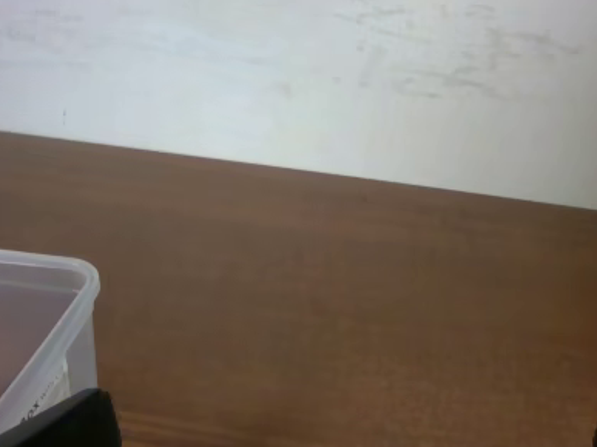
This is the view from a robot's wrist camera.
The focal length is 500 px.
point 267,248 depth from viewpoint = 46.8 cm.
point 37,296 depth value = 26.1 cm.
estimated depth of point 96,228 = 47.7 cm.
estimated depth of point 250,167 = 62.7 cm.
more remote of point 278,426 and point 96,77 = Point 96,77.
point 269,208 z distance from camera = 53.6 cm.
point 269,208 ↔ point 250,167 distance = 10.9 cm.
